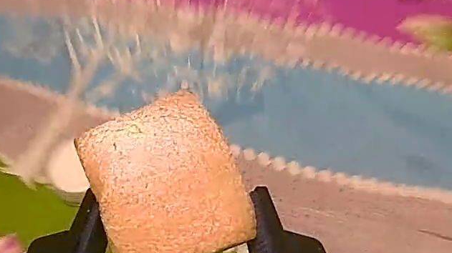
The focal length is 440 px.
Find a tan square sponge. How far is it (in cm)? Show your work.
Pixel: (159, 166)
Edges: (100, 207), (233, 159)
Apparent size = sqrt((233 - 100)^2 + (207 - 159)^2) = 141 px
Actual size: about 4.0 cm
Distance from the camera = focal length * actual size / apparent size = 440 * 4.0 / 141 = 12.5 cm
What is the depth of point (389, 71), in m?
0.253
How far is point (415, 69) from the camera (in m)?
0.250
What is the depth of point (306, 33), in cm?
29.0
